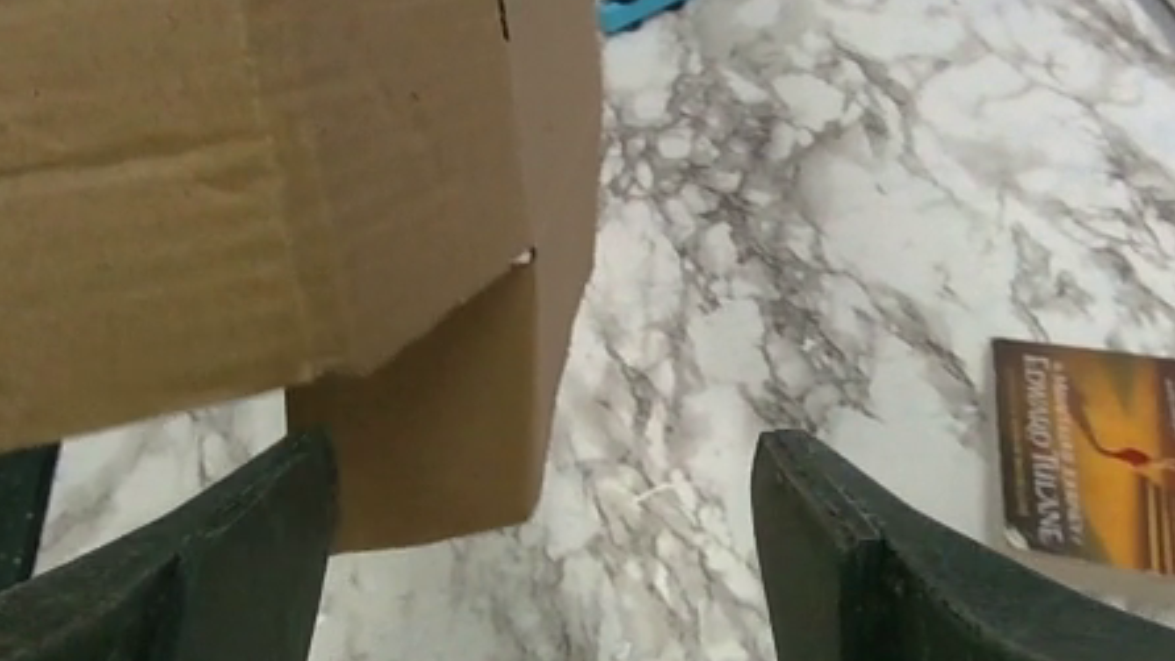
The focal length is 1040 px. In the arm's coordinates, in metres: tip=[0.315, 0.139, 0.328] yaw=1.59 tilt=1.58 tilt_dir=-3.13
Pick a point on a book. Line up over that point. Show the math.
Book: pixel (1144, 462)
Where the gripper would land: (542, 448)
Error right in the image ≈ 0.252 m
Error up in the image ≈ 0.167 m
Image right, in the arm's axes = (cos(yaw), sin(yaw)) = (cos(1.59), sin(1.59)) = (-0.019, 1.000)
Image up, in the arm's axes = (-sin(yaw), cos(yaw)) = (-1.000, -0.019)
Move = error right × image right + error up × image up = 0.252 × (-0.019, 1.000) + 0.167 × (-1.000, -0.019) = (-0.172, 0.249) m
Target = tip + move = (0.315, 0.139) + (-0.172, 0.249) = (0.143, 0.388) m
Length of the move = √((-0.172)² + 0.249²) = 0.303 m
Lined up to begin with (within 0.02 m)? 0.303 ≥ 0.02, so no
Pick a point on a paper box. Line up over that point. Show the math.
Paper box: pixel (172, 85)
Where the gripper would land: (542, 448)
Error right in the image ≈ -0.024 m
Error up in the image ≈ -0.013 m (measured parallel to the ground, though from here the point appears above the landing spot)
Image right, in the arm's axes = (cos(yaw), sin(yaw)) = (cos(1.59), sin(1.59)) = (-0.019, 1.000)
Image up, in the arm's axes = (-sin(yaw), cos(yaw)) = (-1.000, -0.019)
Move = error right × image right + error up × image up = -0.024 × (-0.019, 1.000) + (-0.013) × (-1.000, -0.019) = (0.013, -0.024) m
Target = tip + move = (0.315, 0.139) + (0.013, -0.024) = (0.328, 0.115) m
Length of the move = √(0.013² + (-0.024)²) = 0.027 m
Lined up to begin with (within 0.02 m)? 0.027 ≥ 0.02, so no
